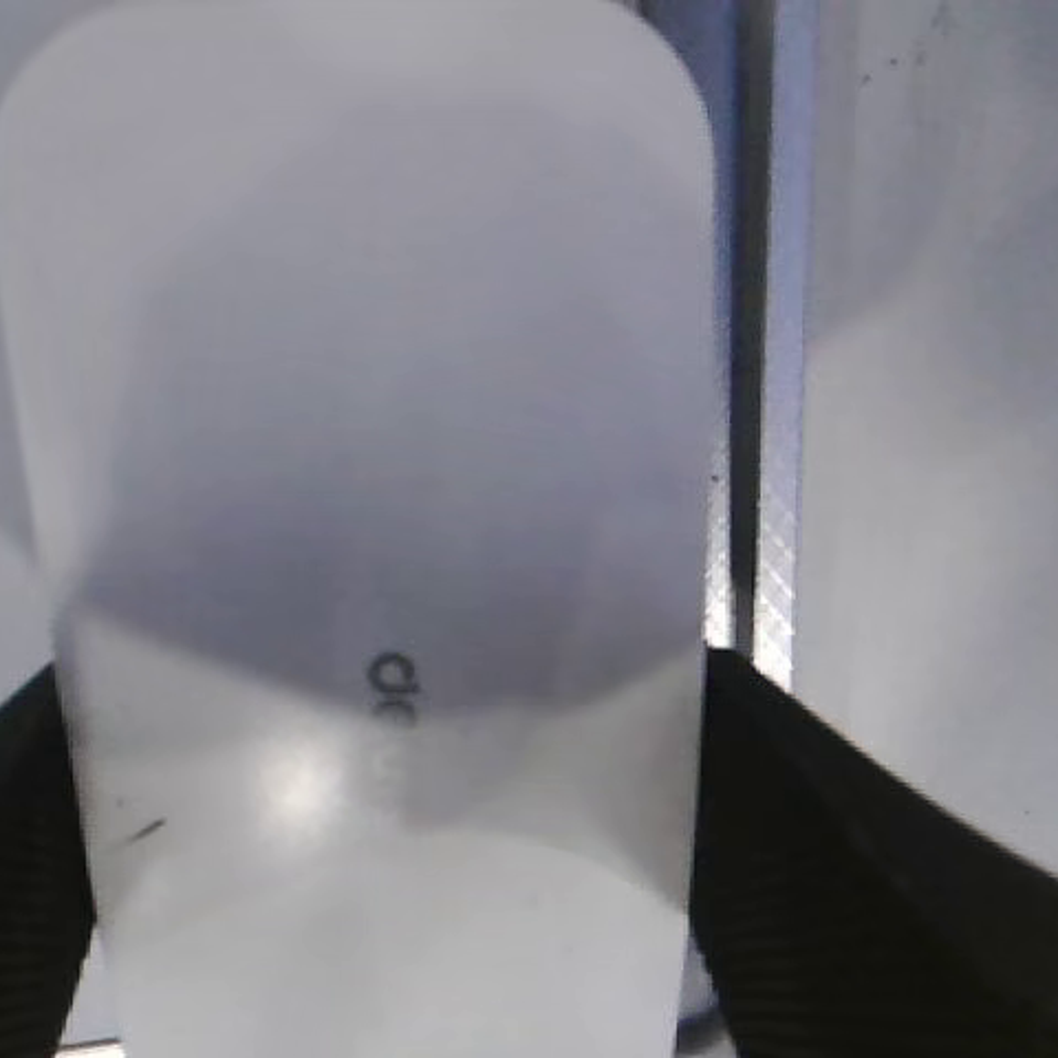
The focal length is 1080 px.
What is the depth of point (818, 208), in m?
0.13
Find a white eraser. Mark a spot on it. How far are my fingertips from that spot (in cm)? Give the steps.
Where the fingertips would meet: at (391, 715), depth ≈ 12.1 cm
White eraser: at (353, 441), depth ≈ 9.3 cm
Ahead = object depth − fingertip depth = 9.3 − 12.1 = -2.8 cm
Right of the fingertips ≈ -0.3 cm
Down from the fingertips ≈ -2.9 cm
Total distance = √(ahead² + right² + down²) = √((-2.8)² + (-0.3)² + (-2.9)²) = 4.0 cm
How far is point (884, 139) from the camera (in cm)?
13.1
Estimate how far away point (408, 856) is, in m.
0.11
